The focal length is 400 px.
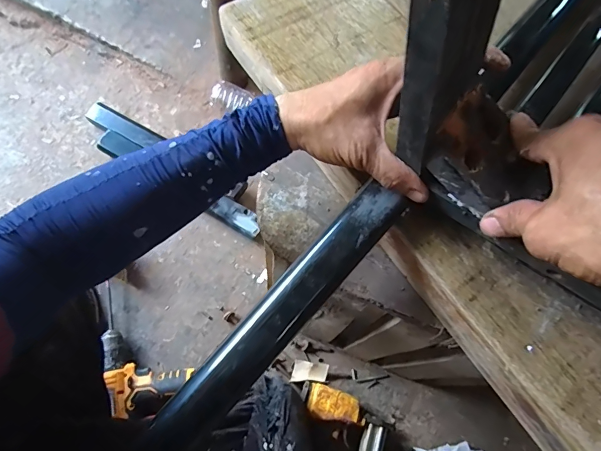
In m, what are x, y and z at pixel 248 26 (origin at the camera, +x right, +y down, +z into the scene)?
(-0.058, -0.221, 0.439)

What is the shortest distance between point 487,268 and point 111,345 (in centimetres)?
67.0

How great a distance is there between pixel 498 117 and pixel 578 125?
8.3 cm

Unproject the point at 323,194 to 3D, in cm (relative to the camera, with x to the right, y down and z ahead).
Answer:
(2.4, -3.3, 42.5)

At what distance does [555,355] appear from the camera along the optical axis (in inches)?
12.76

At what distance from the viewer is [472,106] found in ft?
0.939

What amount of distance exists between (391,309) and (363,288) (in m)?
0.034

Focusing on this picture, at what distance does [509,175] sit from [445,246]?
0.087 metres

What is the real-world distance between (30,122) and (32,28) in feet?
1.063

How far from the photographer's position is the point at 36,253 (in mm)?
294

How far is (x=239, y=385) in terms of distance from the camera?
304mm

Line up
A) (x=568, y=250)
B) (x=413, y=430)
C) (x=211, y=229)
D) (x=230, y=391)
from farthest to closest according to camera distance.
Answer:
1. (x=211, y=229)
2. (x=413, y=430)
3. (x=230, y=391)
4. (x=568, y=250)

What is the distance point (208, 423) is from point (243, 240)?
0.582 meters

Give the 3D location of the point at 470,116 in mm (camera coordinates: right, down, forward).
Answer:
(123, -79, 286)

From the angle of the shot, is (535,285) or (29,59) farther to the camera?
(29,59)

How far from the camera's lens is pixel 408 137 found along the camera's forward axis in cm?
27.6

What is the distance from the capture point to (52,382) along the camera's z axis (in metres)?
0.369

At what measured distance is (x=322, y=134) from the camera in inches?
12.01

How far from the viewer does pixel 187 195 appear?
331 millimetres

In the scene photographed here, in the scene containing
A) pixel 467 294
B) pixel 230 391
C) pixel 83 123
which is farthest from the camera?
pixel 83 123

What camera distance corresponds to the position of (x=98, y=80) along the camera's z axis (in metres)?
1.029

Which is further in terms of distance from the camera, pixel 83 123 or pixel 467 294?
pixel 83 123

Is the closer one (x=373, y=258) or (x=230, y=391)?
(x=230, y=391)
